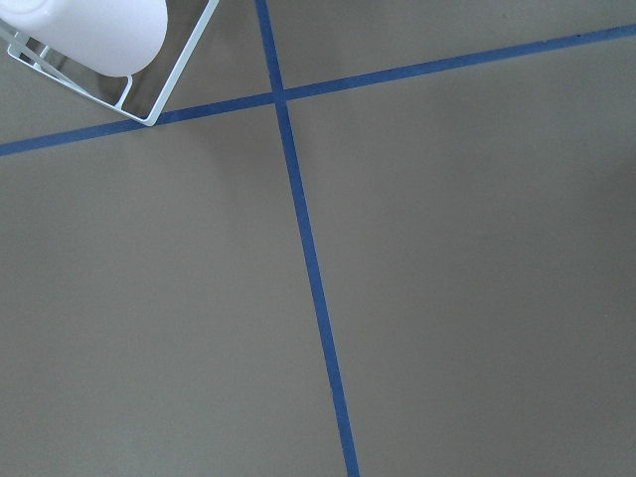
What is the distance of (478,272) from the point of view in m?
0.392

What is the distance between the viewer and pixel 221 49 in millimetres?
397

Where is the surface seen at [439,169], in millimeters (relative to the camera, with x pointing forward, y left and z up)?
(395, -104, 61)

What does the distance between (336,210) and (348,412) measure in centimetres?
17.0

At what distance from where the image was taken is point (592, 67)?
0.400m

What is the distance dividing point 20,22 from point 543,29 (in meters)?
0.392

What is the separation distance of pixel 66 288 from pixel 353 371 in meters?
0.251

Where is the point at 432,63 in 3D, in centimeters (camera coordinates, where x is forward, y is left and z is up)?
(39.9, -9.8, 15.4)

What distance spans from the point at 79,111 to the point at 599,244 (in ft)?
1.504

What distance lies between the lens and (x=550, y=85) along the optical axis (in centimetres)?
39.9

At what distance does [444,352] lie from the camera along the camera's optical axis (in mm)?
389

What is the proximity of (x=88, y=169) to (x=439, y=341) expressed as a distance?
0.330m

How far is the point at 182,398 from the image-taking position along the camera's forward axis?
0.385 m

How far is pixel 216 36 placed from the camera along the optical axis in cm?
39.7

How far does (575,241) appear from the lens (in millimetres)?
394

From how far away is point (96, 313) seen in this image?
38.7cm

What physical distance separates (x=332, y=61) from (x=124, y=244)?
0.236 metres

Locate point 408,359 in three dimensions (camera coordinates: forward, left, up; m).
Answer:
(0.389, -0.076, -0.099)
